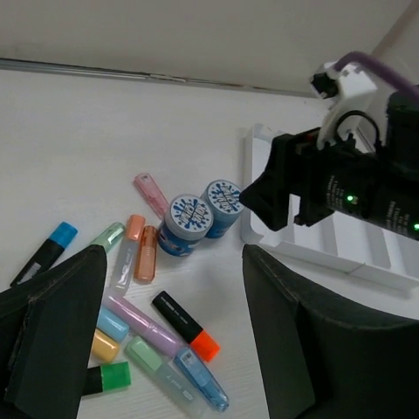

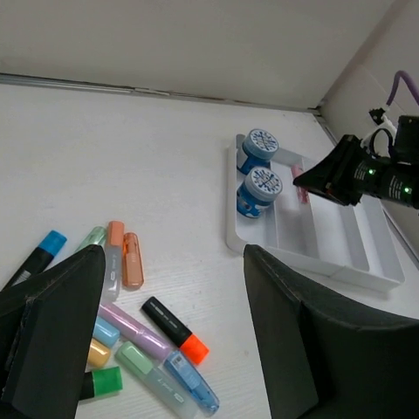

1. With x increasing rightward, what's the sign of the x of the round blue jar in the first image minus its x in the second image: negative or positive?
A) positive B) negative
B) negative
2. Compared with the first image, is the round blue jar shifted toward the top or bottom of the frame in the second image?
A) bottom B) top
B) top
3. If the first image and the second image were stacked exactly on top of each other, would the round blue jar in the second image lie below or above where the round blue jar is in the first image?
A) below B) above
B) above
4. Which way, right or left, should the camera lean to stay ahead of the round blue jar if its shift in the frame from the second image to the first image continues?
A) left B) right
A) left
